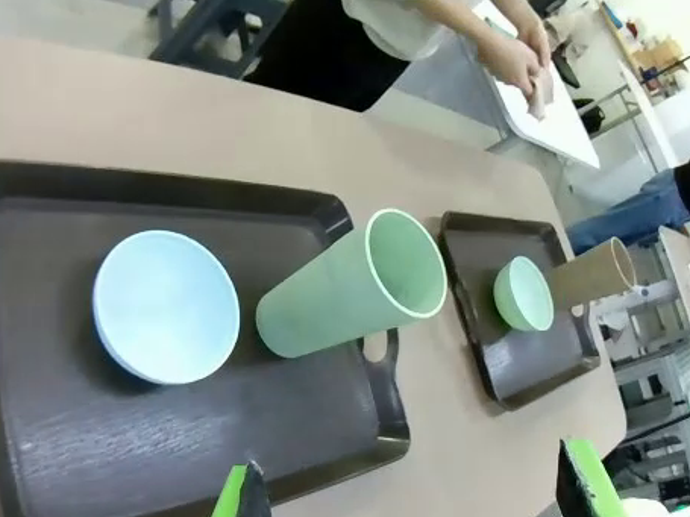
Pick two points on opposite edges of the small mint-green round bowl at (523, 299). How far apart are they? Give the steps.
True span ≈ 11.0 cm
Opposite edges: (510, 261), (533, 330)
Apparent span = sqrt((533 - 510)^2 + (330 - 261)^2) = 73 px
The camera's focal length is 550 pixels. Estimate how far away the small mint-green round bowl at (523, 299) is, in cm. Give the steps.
Distance from the camera = focal length * true span / apparent span = 550 * 11.0 / 73 = 82.9 cm
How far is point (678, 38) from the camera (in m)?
3.444
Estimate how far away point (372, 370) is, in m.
0.608
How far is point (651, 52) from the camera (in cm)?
355.6
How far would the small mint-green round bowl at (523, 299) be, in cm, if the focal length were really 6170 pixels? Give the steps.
Distance from the camera = focal length * true span / apparent span = 6170 * 11.0 / 73 = 929.7 cm
